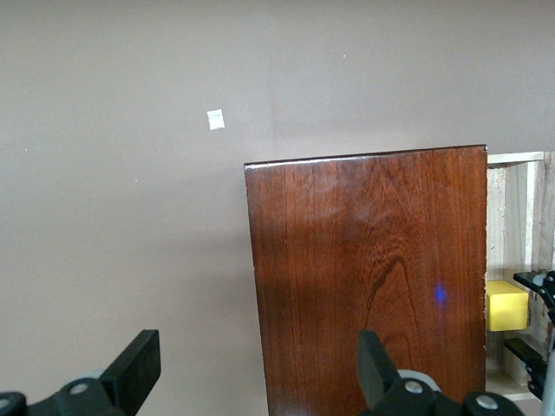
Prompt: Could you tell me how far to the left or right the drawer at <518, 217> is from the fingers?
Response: 32 centimeters to the right

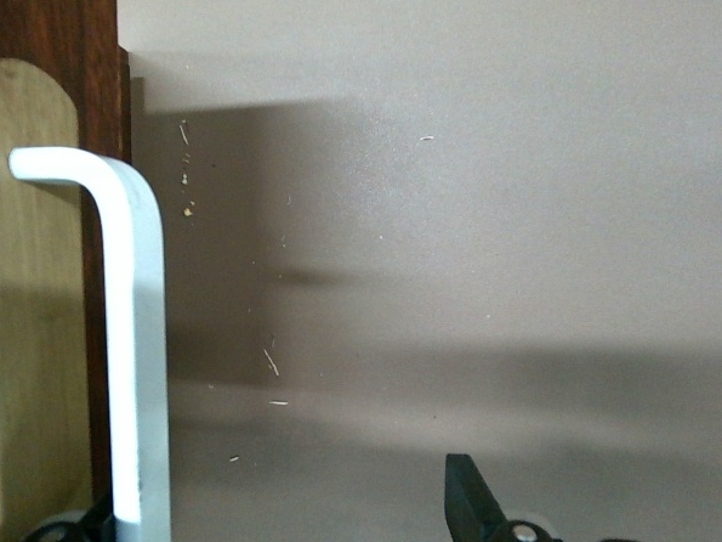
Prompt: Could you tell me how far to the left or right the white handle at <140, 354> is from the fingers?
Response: 4 centimeters to the left

